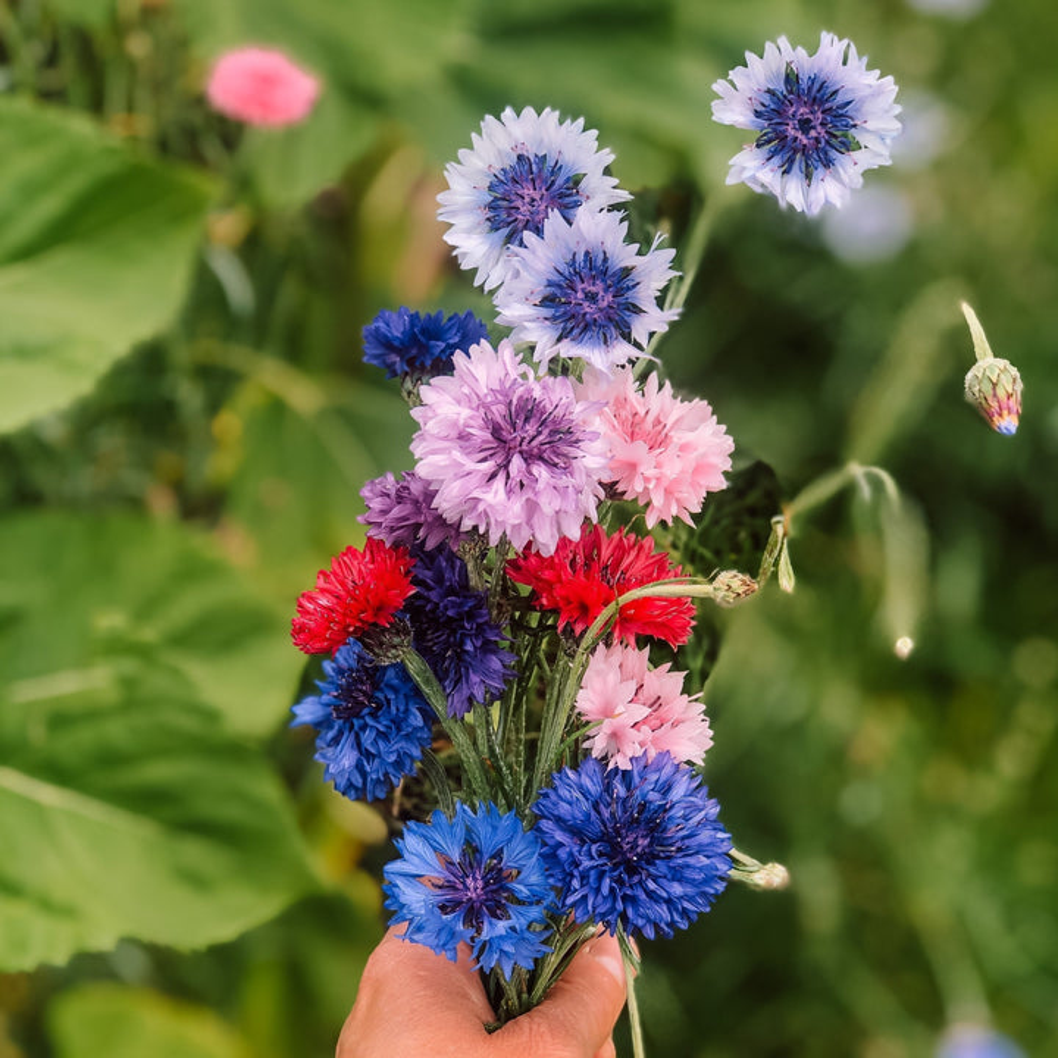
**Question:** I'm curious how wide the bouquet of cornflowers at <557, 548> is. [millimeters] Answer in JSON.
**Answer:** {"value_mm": 96}

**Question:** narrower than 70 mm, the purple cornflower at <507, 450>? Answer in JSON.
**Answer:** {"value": true}

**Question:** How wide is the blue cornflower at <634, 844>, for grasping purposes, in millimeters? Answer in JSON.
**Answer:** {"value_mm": 48}

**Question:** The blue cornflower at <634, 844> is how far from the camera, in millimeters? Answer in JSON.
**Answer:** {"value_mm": 390}

